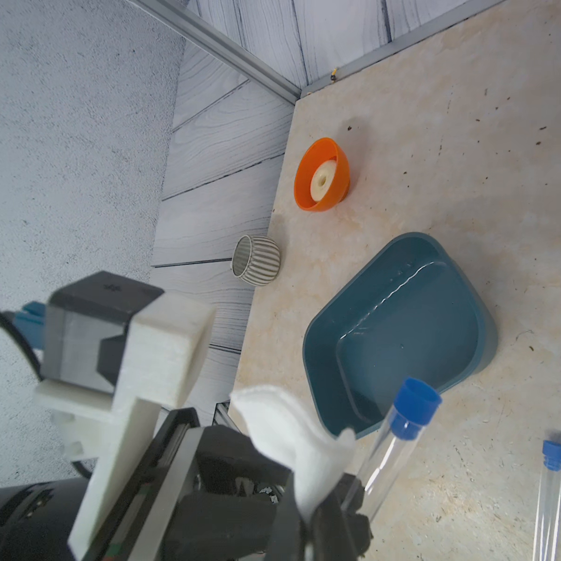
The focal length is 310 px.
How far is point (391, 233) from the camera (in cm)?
44.5
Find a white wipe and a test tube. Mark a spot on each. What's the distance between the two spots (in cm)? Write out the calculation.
White wipe: pixel (309, 460), depth ~ 8.2 cm
Test tube: pixel (555, 450), depth ~ 26.6 cm
Difference across the image ~ 22.3 cm
Depth difference = 26.6 - 8.2 = 18.4 cm
Distance = sqrt(difference across the image**2 + depth difference**2) = sqrt(22.3**2 + 18.4**2) = 28.9 cm
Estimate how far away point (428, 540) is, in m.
0.350
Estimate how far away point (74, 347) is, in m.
0.092
